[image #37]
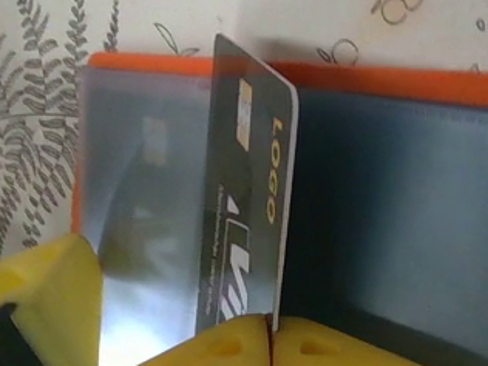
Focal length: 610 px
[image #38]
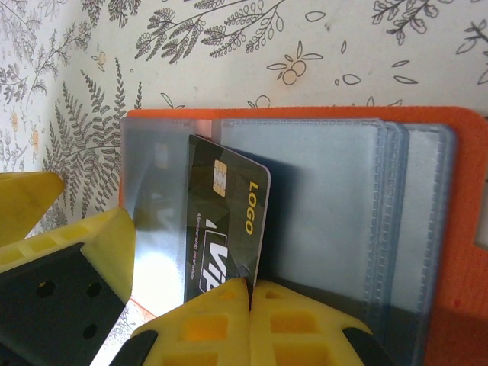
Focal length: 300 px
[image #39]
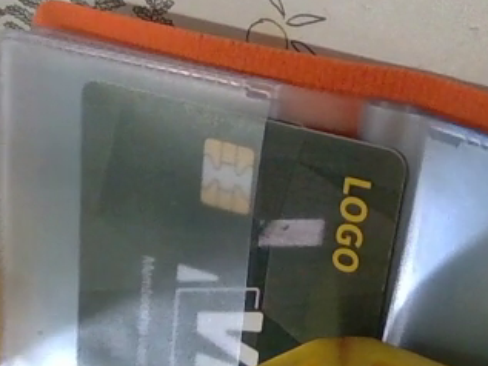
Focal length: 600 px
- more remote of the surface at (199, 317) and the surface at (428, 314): surface at (199, 317)
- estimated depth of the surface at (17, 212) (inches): 5
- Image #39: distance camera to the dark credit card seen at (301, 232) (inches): 4
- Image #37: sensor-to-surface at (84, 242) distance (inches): 6
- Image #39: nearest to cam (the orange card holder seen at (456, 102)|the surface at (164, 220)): orange card holder seen at (456, 102)
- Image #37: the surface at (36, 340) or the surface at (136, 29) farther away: surface at (136, 29)
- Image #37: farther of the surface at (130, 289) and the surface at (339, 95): surface at (130, 289)
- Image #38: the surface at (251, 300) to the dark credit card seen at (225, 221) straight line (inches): 1
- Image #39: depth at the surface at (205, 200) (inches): 4
